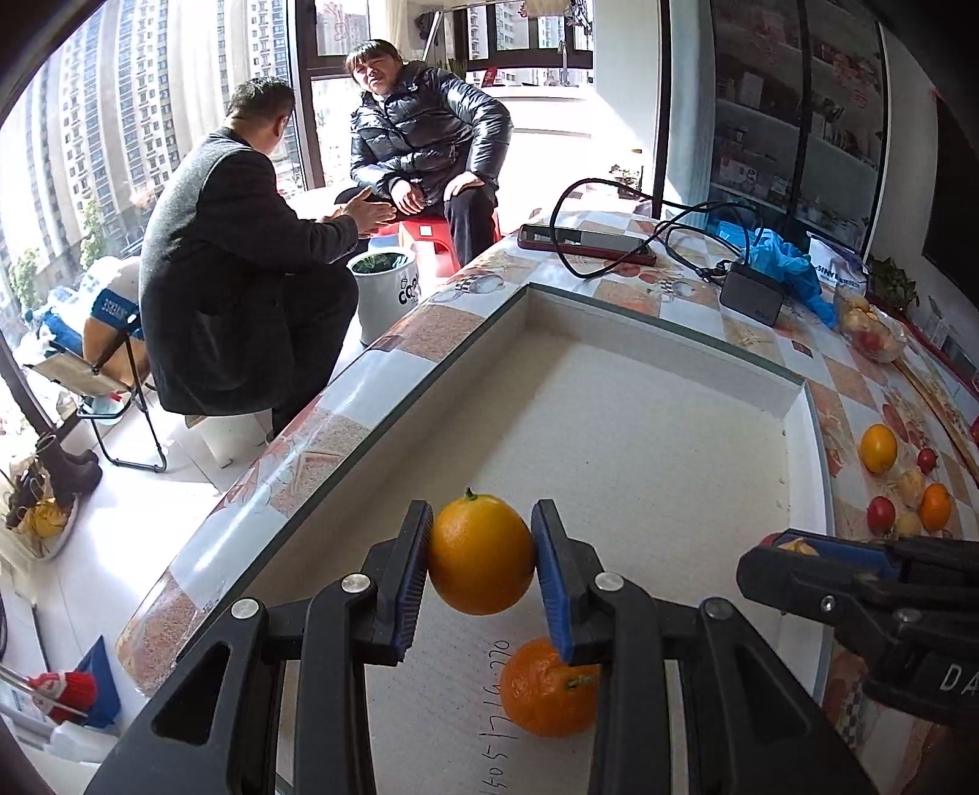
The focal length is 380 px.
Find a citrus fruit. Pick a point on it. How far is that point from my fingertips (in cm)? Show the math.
Where the fingertips would meet: at (479, 515), depth ~ 13.1 cm
Citrus fruit: at (481, 548), depth ~ 9.1 cm
Forward = object depth - fingertip depth = 9.1 - 13.1 = -4.0 cm
Right of the fingertips ~ 0.0 cm
Down from the fingertips ~ -0.2 cm
Total distance = sqrt(forward**2 + right**2 + down**2) = sqrt((-4.0)**2 + 0.0**2 + (-0.2)**2) = 4.0 cm
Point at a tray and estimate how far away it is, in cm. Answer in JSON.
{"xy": [674, 448], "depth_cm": 18.6}
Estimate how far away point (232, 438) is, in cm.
83.5
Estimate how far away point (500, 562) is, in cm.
9.1
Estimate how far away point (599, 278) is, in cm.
34.1
